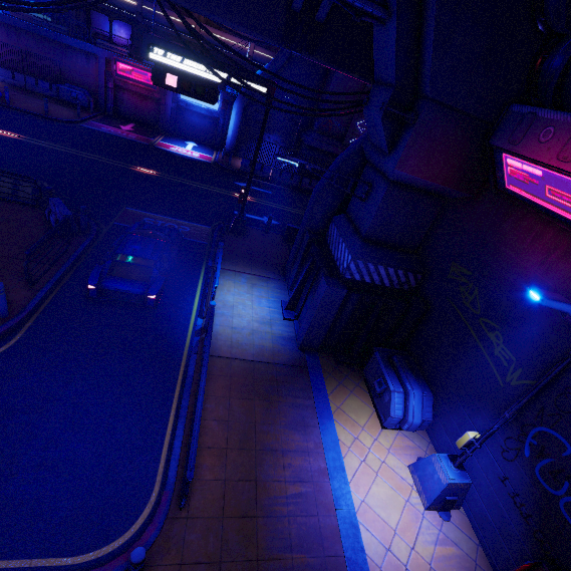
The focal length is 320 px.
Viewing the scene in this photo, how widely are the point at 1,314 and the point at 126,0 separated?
1282 inches

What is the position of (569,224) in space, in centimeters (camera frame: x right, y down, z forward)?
(632, -137, 684)

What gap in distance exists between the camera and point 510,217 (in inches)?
331

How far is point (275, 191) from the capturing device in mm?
25548

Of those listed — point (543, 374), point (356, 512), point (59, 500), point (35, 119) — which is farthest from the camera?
point (35, 119)

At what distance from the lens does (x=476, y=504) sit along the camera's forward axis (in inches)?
315

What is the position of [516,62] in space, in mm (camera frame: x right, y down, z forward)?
(5459, -5268, 7208)

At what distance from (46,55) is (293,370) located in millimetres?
32488

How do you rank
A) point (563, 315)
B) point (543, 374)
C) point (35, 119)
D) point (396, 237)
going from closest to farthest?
point (563, 315), point (543, 374), point (396, 237), point (35, 119)

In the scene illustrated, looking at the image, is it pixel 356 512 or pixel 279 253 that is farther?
pixel 279 253

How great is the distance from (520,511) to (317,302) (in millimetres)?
6882

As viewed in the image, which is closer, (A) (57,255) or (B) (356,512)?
(B) (356,512)

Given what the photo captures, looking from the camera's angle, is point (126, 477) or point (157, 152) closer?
point (126, 477)

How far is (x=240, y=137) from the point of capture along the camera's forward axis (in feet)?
94.7

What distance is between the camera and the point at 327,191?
12218mm

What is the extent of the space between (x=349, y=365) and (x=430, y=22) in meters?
9.84

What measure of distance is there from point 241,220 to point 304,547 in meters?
13.6

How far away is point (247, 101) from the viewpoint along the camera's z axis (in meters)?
27.2

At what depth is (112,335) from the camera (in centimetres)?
975

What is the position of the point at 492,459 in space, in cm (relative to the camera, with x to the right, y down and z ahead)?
(507, 423, 778)

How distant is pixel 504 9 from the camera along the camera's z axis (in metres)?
6.60

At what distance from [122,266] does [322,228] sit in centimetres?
732

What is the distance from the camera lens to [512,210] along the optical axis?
838 centimetres
